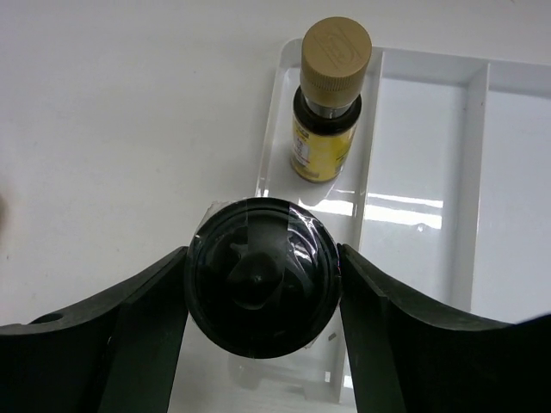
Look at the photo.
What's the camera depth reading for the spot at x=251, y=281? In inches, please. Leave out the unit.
4.8

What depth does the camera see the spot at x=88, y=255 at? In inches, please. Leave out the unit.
11.1

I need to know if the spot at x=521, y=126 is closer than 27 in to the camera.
yep

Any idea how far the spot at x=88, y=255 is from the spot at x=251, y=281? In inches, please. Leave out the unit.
8.6

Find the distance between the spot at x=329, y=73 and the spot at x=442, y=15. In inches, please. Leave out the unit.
9.7

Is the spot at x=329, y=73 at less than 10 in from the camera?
yep

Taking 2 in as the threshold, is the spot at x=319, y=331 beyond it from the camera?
yep

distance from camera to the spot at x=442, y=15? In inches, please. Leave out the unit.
12.0

